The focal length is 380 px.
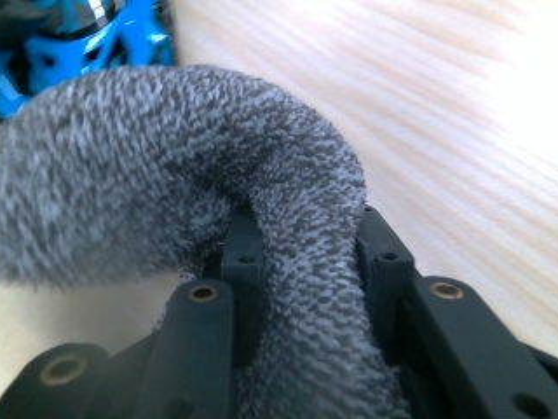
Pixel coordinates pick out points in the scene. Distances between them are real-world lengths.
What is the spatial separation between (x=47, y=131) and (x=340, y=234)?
67 millimetres

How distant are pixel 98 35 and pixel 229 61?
0.049 meters

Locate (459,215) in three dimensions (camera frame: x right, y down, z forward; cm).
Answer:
(6.2, 0.2, 13.2)

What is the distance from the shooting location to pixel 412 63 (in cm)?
15.6

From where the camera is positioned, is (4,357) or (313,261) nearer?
(313,261)

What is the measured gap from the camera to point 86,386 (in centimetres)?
5.1

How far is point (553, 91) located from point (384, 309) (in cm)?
13.9

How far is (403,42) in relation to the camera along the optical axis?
0.160m

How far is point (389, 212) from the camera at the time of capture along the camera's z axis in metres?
0.130

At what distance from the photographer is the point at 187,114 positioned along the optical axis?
85 mm

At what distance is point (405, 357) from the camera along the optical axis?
0.236 feet

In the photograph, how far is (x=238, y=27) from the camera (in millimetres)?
157

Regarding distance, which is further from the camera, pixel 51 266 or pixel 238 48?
pixel 238 48

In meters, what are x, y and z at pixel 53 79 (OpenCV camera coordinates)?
(-0.070, -0.040, 0.115)

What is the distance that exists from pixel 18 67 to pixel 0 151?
0.181ft

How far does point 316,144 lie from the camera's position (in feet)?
0.295

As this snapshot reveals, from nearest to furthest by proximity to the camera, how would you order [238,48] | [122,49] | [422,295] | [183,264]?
1. [422,295]
2. [183,264]
3. [122,49]
4. [238,48]

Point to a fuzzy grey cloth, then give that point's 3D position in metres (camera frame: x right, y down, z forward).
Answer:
(161,175), at (-0.027, -0.008, 0.086)
